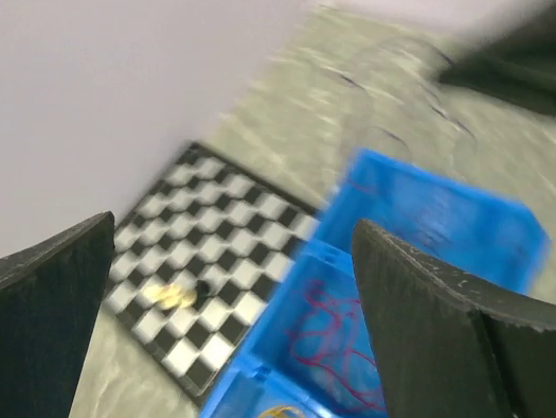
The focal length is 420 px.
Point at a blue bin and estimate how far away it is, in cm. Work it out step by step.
Pixel: (486, 234)
Edges: (337, 193), (542, 265)
Size in the image = √((542 − 337)² + (265 − 193)²) = 217 px
Physical size ≈ 24.6 cm
Distance = focal length × physical size ÷ size in the image = 420 × 24.6 ÷ 217 = 47.6 cm
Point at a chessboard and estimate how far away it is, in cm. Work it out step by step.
Pixel: (213, 225)
Edges: (141, 344), (252, 173)
Size in the image = √((252 − 141)² + (344 − 173)²) = 204 px
Physical size ≈ 31.2 cm
Distance = focal length × physical size ÷ size in the image = 420 × 31.2 ÷ 204 = 64.2 cm
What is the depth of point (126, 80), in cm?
61.5
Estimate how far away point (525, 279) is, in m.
0.469
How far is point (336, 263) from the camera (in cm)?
48.5
